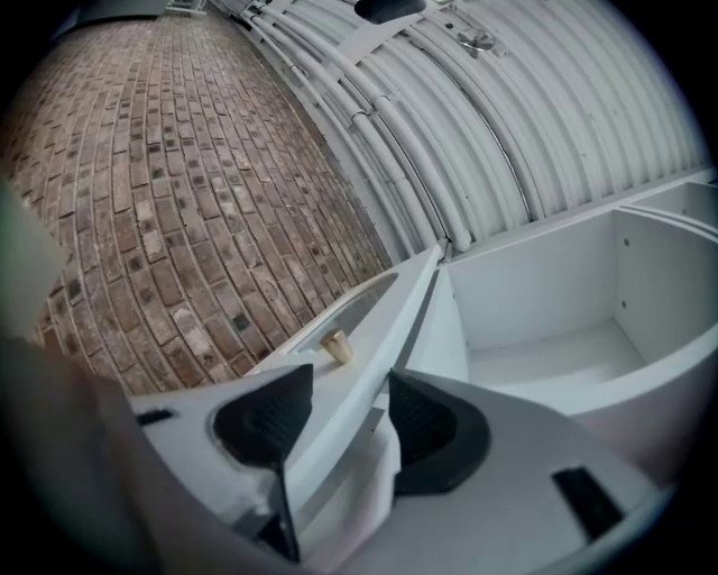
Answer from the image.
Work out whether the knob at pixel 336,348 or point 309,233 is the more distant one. point 309,233
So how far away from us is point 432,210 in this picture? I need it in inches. 43.9 in
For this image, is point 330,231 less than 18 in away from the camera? no
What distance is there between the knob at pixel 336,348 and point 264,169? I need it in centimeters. 74.0 cm
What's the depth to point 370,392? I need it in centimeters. 9.4 cm
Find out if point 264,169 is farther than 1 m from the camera no
